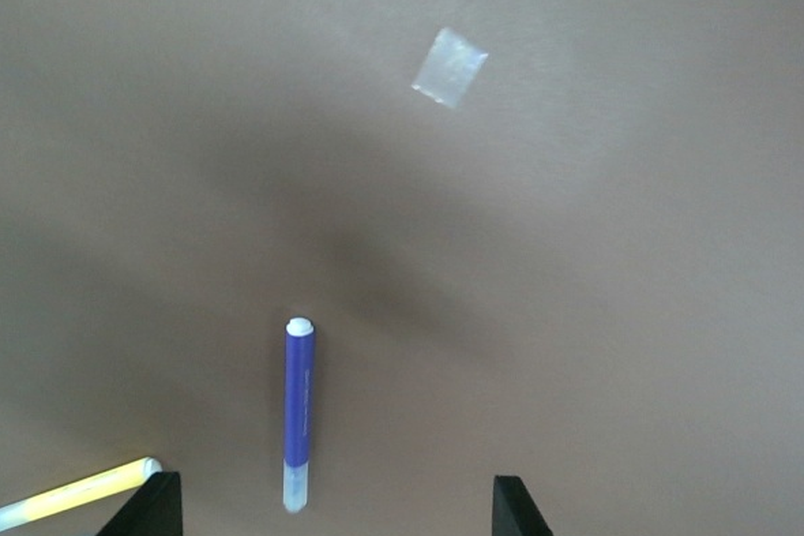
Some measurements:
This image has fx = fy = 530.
fingertips nearer the yellow pen at pixel column 68, row 495 or the purple pen at pixel column 299, row 412	the purple pen
